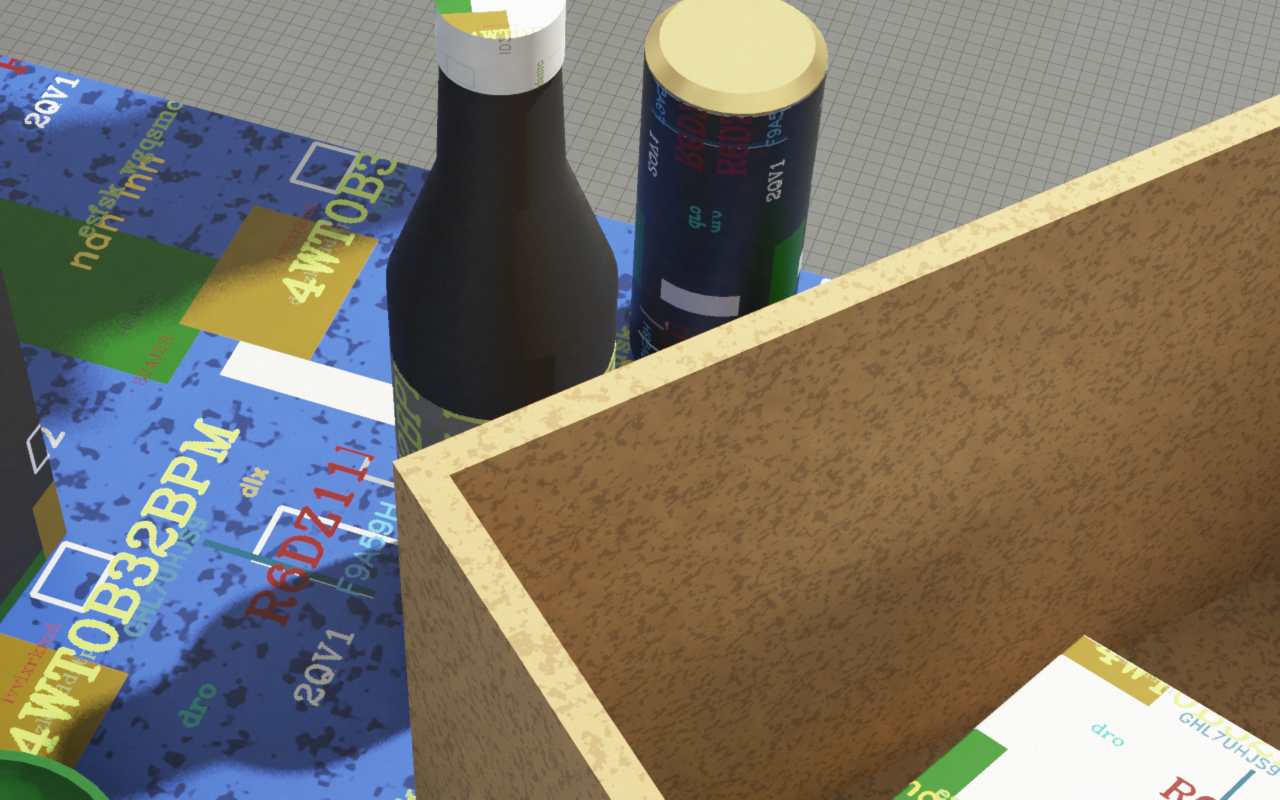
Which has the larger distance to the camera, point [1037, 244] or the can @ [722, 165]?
I think the can @ [722, 165].

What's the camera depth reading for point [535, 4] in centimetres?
It's roughly 52.7 cm from the lens.

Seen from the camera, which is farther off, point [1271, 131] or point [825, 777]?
Point [825, 777] is deeper.

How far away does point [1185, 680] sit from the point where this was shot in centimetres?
I'd say 68.9 cm.

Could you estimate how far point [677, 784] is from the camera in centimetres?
Estimated at 60.2 cm.

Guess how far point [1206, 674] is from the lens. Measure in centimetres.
Its depth is about 69.1 cm.

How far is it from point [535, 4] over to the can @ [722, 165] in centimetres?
I'd say 15.2 cm.

